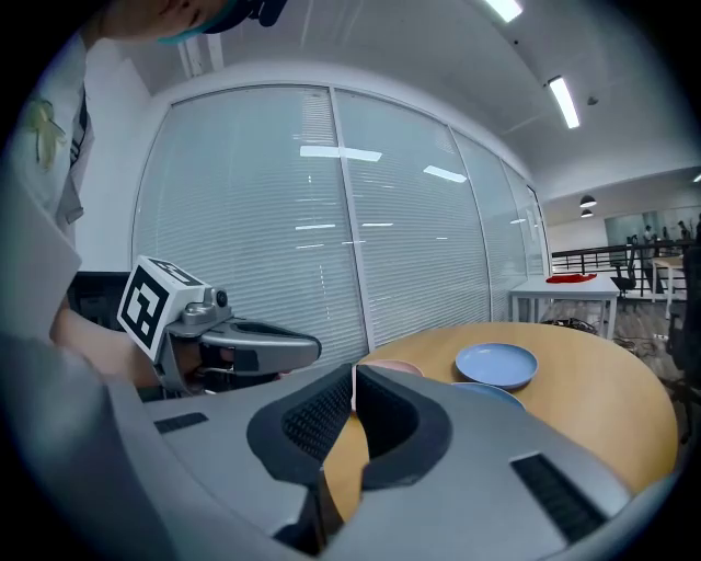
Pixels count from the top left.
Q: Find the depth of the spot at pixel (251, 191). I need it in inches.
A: It's roughly 25.6 in from the lens.
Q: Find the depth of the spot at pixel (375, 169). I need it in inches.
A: Maybe 32.9 in.
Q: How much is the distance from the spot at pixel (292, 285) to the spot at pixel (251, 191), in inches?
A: Around 19.4 in.
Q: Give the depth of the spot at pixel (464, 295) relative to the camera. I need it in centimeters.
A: I'd say 103.9 cm.
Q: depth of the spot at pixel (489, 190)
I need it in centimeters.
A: 121.8 cm or so.
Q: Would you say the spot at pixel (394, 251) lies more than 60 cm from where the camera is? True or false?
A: true
